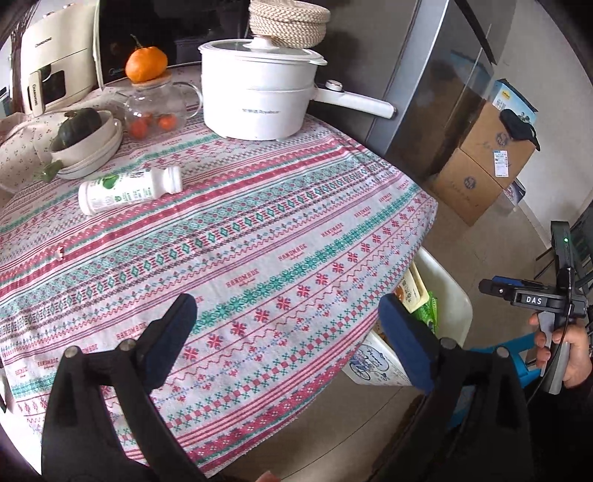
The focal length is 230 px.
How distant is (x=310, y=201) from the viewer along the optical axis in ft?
1.112

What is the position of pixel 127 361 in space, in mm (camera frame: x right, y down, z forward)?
(-55, 44, 55)

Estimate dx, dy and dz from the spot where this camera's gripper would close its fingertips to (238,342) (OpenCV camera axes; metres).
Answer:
(-0.048, 0.072, 0.074)

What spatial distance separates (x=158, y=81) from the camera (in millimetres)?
297

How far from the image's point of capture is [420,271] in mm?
408

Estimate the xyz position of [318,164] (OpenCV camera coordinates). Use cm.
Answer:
(5.8, -12.6, 40.1)

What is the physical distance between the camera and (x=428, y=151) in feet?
2.453

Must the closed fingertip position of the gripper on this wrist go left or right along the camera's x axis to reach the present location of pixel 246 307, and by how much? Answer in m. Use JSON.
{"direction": "left", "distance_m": 0.042}

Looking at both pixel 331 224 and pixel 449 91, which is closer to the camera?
pixel 331 224

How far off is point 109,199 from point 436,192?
4.269ft

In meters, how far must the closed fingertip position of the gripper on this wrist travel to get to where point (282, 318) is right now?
0.112

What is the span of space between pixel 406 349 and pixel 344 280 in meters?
0.194

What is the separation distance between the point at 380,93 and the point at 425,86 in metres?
0.123

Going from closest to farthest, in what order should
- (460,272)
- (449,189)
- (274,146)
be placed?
(274,146) → (460,272) → (449,189)

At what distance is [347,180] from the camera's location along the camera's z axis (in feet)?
1.268

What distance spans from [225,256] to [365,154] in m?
0.384

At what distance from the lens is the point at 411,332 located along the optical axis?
0.251ft

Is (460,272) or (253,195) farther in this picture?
(460,272)

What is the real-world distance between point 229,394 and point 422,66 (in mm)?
654

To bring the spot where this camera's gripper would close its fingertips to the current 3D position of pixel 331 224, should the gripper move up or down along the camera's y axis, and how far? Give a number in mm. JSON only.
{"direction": "up", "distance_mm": 49}

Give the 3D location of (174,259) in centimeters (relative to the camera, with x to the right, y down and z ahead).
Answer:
(-13.3, 3.0, 24.5)

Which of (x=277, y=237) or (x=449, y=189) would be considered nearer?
(x=277, y=237)

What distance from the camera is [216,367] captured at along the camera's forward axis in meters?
0.183

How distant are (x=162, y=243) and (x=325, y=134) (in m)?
0.397

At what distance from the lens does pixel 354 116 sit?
22.40 inches

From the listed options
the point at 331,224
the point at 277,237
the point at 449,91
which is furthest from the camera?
the point at 449,91

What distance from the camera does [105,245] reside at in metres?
0.229
